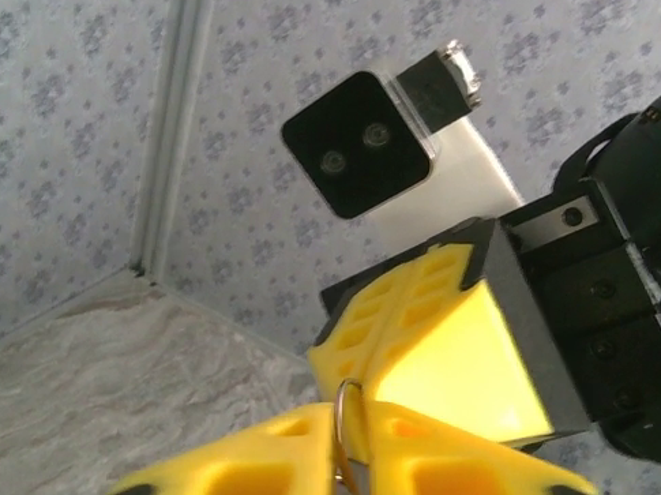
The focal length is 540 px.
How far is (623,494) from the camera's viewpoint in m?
0.733

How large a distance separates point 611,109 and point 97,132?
0.617m

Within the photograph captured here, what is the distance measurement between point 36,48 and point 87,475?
437 mm

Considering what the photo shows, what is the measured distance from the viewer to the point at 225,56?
726mm

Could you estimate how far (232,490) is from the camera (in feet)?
0.242

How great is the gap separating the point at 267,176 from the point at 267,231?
8.5 cm

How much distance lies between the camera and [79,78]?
0.613 metres

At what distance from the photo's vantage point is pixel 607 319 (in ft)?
0.505

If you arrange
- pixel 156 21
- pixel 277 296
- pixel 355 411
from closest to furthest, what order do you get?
pixel 355 411, pixel 156 21, pixel 277 296

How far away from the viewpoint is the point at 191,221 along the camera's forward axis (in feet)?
2.786

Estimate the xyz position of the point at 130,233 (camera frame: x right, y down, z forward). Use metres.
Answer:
(-0.316, -0.022, 0.851)

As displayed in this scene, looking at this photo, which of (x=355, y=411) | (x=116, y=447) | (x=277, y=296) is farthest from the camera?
(x=277, y=296)

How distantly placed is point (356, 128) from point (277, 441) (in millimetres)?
119

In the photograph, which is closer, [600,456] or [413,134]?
[413,134]

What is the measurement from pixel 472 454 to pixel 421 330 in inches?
1.67

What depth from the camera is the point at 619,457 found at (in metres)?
0.715

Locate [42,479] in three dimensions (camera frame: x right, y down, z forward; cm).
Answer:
(-28.1, 22.7, 53.2)

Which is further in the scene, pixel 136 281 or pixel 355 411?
pixel 136 281

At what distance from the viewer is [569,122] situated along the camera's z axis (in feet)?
1.957

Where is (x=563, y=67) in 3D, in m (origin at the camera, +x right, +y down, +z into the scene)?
(0.259, -0.199, 0.578)

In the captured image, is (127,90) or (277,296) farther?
(277,296)

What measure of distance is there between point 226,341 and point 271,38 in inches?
16.61

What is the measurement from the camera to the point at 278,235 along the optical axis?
0.800 m
